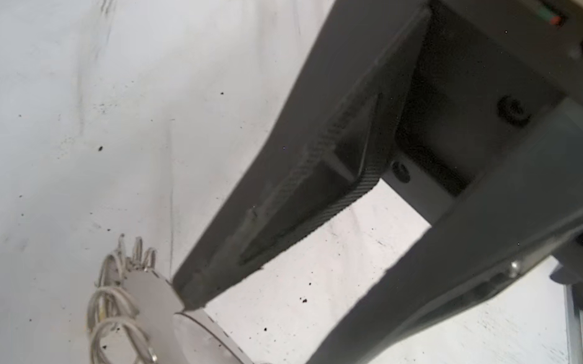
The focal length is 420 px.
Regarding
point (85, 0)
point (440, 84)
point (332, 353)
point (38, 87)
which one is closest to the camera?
point (332, 353)

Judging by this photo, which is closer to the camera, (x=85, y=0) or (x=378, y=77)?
(x=378, y=77)

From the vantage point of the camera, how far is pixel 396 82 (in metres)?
0.103

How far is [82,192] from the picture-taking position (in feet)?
0.803

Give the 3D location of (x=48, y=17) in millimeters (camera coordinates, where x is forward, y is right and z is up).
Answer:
(304, -156, 99)

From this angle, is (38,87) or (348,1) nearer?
(348,1)

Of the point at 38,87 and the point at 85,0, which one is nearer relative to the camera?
the point at 38,87

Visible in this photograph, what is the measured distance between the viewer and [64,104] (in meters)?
0.272

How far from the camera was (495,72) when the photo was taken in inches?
3.48

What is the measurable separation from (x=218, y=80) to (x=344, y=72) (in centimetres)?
25.6

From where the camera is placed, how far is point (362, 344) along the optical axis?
0.074 m

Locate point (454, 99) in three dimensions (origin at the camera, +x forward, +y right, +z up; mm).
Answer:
(101, 41, 19)

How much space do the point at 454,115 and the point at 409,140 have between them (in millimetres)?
22

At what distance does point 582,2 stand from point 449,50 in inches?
1.27

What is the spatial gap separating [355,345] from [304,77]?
5.3cm

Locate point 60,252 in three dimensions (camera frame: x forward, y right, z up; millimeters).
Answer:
(223, -113, -34)

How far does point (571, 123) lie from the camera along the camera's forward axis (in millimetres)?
74

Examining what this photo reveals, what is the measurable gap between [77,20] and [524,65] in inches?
12.14

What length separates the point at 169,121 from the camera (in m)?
0.294

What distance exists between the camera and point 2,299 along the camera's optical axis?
0.203 metres

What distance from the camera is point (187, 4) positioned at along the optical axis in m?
0.366

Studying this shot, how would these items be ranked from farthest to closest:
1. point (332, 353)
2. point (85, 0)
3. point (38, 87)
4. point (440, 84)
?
point (85, 0), point (38, 87), point (440, 84), point (332, 353)

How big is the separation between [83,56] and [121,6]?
0.194 ft
